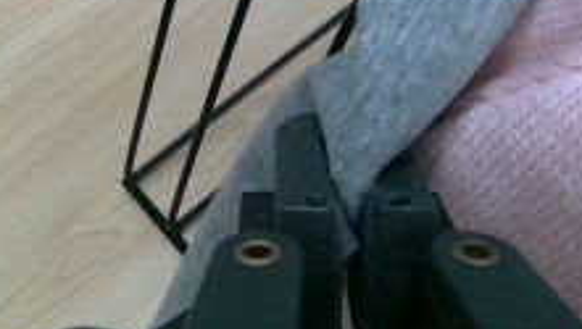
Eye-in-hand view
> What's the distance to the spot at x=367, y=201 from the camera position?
Roughly 8.4cm from the viewpoint.
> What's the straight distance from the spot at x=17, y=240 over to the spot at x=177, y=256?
Roughly 6.9cm in a straight line.
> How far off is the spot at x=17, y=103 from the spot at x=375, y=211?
Estimated: 23.6cm.
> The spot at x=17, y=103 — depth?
Somewhere near 26.5cm.
